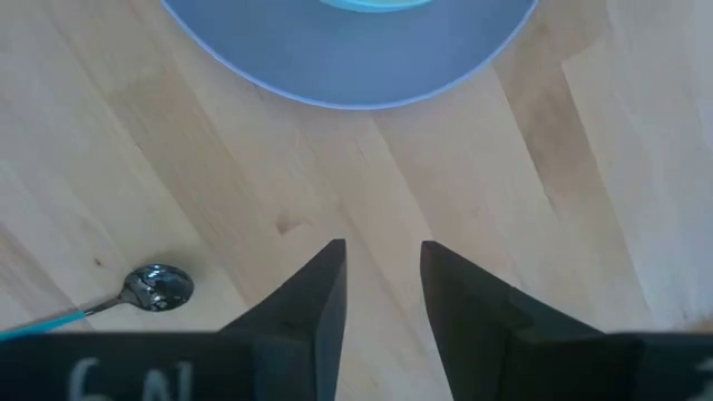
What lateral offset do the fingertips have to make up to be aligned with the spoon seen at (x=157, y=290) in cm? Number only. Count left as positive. +14.6
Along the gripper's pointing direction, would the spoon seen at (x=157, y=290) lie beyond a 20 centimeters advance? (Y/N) N
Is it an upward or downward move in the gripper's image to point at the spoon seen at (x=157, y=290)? down
